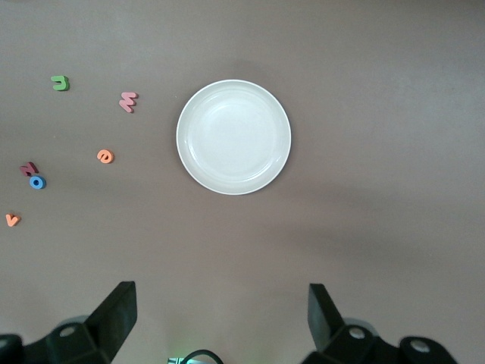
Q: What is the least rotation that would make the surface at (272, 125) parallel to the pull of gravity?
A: About 71°
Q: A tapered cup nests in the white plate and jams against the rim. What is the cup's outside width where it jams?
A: About 18.1 centimeters
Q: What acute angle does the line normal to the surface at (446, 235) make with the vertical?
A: About 0°
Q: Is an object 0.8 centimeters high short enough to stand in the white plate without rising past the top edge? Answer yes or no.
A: Yes
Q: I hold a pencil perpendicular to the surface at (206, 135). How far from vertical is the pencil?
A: About 3°
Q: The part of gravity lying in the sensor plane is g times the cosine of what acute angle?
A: About 76°
